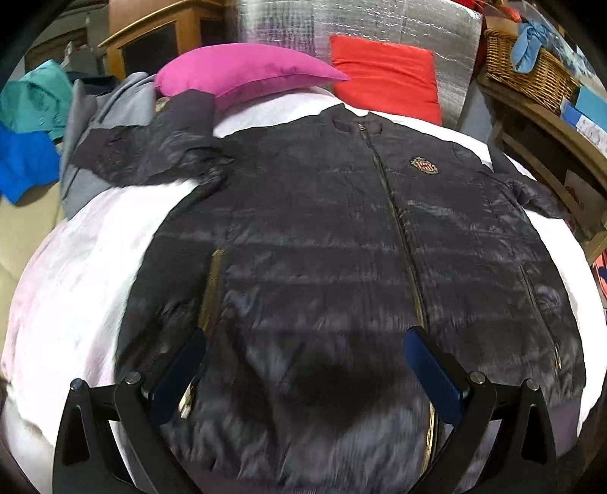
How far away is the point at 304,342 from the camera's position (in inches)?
6.13

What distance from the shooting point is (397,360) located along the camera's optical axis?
0.476 ft

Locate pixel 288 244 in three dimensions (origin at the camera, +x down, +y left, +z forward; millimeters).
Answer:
(-15, 13, 213)

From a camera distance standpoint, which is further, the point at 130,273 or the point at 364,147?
the point at 364,147

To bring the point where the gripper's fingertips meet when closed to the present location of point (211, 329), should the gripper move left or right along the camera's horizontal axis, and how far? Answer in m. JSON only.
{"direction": "left", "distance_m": 0.067}

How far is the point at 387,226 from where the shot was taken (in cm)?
23.1

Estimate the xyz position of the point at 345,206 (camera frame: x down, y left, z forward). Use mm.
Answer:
(-59, -46, 247)

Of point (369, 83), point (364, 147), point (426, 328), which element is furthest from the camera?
point (369, 83)

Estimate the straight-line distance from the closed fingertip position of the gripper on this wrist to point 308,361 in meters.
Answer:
0.036

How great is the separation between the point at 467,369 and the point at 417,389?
0.049 metres

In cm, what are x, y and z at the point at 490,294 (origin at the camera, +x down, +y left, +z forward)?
(3.3, -18.4, 17.5)

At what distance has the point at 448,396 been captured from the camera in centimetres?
6.1

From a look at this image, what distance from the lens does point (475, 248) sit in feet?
0.680

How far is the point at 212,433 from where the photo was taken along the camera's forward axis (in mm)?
109

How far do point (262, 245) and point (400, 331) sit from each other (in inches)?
5.45

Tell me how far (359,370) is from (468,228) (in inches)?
8.28

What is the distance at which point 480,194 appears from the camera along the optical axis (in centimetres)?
26.4

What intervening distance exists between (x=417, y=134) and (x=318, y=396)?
0.493 m

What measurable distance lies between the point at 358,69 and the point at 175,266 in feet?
2.864

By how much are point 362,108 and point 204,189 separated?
65.4 centimetres

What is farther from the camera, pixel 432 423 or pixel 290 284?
pixel 290 284

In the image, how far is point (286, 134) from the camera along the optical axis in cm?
36.6

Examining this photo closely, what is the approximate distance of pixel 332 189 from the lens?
0.266 m

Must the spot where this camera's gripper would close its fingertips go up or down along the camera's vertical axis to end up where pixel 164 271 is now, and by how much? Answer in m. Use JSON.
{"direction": "up", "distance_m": 0.026}

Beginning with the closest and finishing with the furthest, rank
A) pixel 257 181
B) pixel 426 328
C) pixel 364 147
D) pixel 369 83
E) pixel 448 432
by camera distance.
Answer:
1. pixel 448 432
2. pixel 426 328
3. pixel 257 181
4. pixel 364 147
5. pixel 369 83

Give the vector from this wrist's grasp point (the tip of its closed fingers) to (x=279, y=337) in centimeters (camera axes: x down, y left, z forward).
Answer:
(1.8, 1.6, 2.8)
